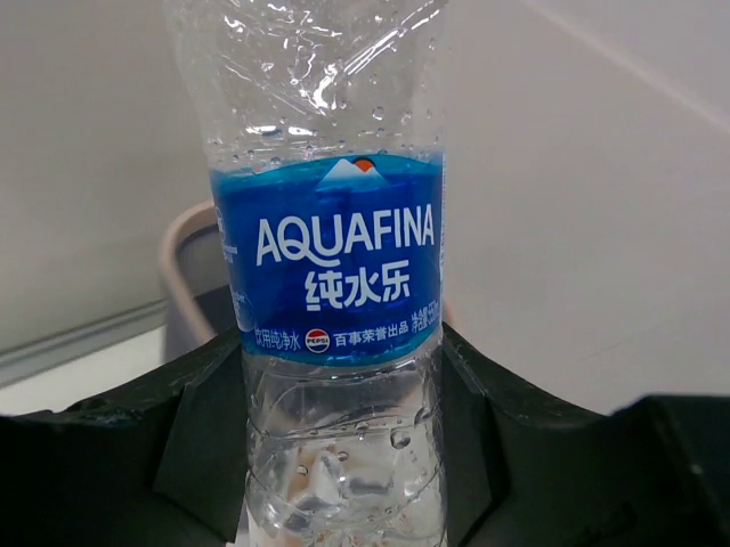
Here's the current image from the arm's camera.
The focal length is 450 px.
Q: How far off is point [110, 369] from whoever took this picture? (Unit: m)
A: 0.588
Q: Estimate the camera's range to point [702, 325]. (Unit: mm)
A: 562
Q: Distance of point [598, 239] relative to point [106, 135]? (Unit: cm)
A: 61.1
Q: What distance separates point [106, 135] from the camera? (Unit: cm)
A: 43.6
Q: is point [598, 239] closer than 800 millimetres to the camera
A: Yes.
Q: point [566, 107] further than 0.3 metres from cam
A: Yes.
